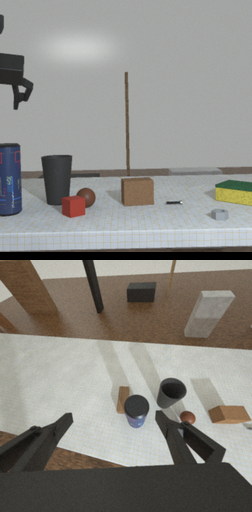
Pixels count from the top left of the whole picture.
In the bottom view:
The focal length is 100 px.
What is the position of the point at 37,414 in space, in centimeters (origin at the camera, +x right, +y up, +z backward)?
(-31.3, -10.0, -35.4)

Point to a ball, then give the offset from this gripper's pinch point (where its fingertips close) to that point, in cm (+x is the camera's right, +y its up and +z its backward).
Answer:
[187, 417], offset (18.5, -4.9, -15.3)

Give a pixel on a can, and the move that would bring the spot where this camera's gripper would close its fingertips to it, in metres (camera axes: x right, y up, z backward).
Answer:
(136, 410), offset (0.035, -0.012, -0.077)

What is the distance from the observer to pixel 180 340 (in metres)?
1.420

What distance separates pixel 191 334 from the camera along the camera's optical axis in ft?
4.616

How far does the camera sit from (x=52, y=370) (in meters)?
0.458

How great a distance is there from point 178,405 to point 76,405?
358 millimetres

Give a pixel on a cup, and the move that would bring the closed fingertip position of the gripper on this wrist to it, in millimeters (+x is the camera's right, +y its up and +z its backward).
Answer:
(171,391), offset (156, 20, -189)

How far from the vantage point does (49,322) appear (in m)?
1.988

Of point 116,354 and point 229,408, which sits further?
point 116,354

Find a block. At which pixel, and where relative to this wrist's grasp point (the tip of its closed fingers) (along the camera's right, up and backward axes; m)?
(122,399), offset (0.003, -0.006, -0.205)

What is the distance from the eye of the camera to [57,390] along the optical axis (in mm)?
400

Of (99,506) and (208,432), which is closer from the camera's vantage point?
(99,506)

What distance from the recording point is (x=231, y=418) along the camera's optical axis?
25.5cm

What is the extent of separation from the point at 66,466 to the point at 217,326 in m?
2.518

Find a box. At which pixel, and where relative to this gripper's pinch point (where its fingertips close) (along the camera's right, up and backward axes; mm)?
[229, 415], offset (283, -38, -137)

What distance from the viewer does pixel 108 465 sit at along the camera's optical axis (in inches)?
29.90

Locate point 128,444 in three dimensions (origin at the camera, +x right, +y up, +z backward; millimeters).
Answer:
(6, -168, -287)

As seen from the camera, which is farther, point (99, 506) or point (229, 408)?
point (229, 408)

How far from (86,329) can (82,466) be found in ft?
6.371

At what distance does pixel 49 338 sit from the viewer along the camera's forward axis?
593mm

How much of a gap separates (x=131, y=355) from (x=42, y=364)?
43.7 centimetres
